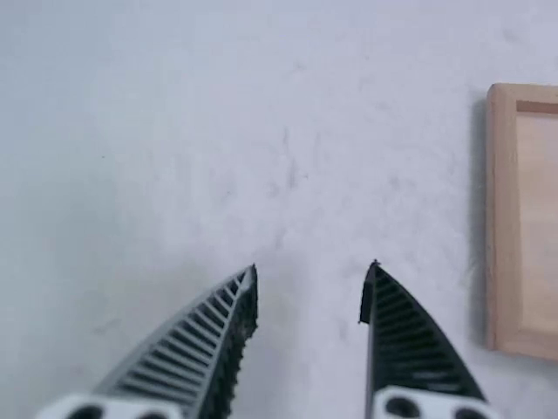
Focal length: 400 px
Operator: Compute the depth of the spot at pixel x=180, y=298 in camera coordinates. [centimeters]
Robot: 16
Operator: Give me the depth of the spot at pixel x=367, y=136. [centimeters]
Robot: 18
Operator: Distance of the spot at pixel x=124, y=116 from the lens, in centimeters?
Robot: 19
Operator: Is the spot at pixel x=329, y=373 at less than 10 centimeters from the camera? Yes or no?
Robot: no
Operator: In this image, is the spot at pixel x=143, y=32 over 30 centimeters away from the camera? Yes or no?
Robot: no
